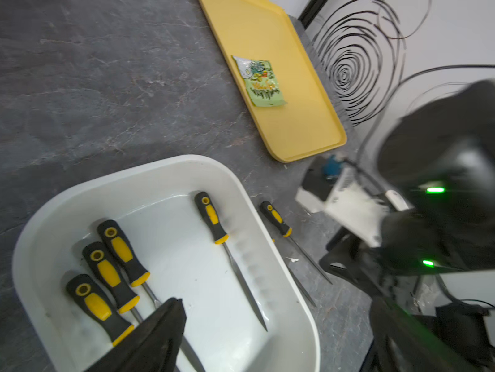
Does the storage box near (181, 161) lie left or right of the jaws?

Left, as far as I can tell.

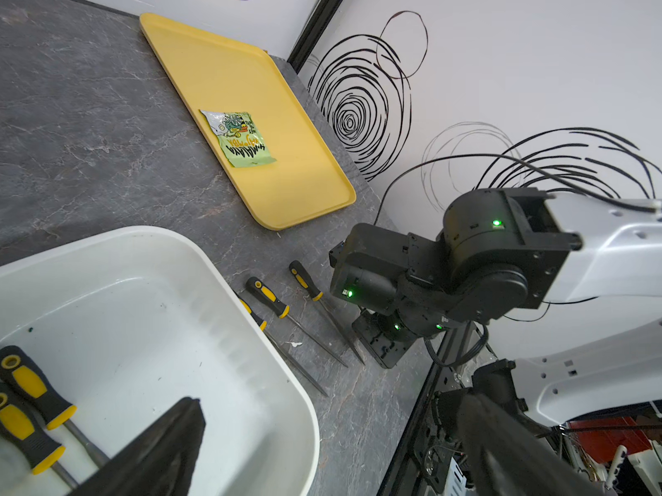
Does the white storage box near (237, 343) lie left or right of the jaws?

Left, as far as I can tell.

